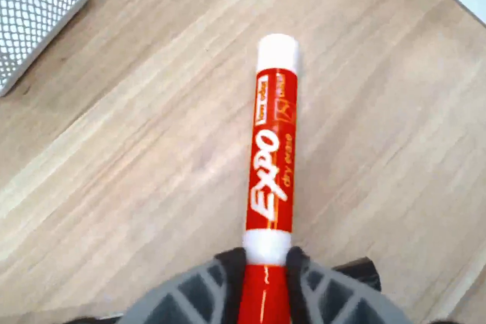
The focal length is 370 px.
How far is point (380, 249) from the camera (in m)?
0.151
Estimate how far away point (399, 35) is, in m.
0.176
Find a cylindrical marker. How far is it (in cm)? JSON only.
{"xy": [264, 308], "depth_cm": 11.7}
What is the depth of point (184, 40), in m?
0.167
